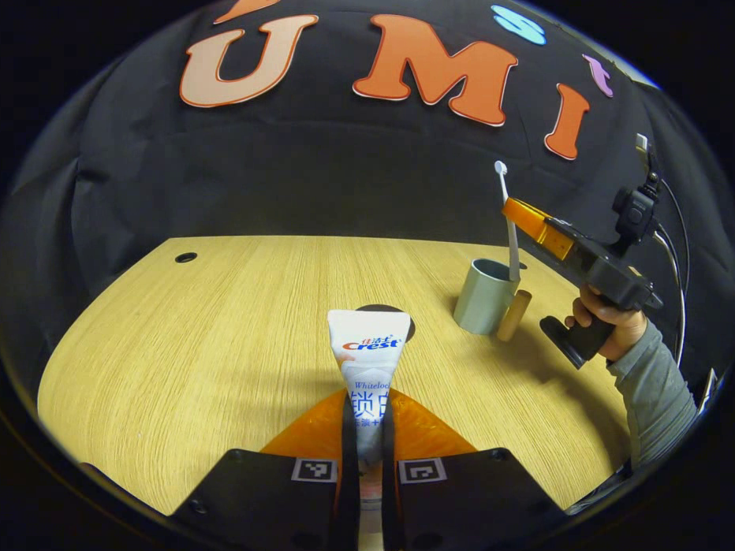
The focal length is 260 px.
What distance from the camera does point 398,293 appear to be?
43.2 cm

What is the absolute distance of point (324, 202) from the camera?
0.61 m

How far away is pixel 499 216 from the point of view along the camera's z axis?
67.6 centimetres

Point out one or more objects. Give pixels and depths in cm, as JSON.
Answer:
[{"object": "toothpaste", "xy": [367, 356], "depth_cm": 12.0}, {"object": "desk", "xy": [202, 341], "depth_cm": 26.4}, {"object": "cup", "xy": [484, 297], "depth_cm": 32.3}]

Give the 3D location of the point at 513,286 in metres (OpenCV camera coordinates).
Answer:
(0.200, 0.015, 0.304)

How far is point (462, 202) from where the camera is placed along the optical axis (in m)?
0.64

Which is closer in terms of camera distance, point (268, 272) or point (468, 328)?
point (468, 328)

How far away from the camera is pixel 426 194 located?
0.62 metres

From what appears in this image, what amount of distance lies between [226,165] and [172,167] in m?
0.17

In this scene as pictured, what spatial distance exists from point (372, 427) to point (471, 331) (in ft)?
0.95

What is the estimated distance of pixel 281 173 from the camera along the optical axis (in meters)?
0.54

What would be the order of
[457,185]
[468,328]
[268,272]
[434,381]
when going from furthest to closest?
[457,185], [268,272], [468,328], [434,381]

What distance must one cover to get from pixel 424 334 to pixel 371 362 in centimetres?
23.4

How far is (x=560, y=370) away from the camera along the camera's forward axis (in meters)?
0.27

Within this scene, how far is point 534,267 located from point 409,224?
0.42 m

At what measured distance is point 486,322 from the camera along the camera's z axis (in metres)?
0.34

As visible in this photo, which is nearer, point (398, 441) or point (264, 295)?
point (398, 441)

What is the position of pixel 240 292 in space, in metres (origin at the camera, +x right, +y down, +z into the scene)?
(-0.208, 0.030, 0.374)
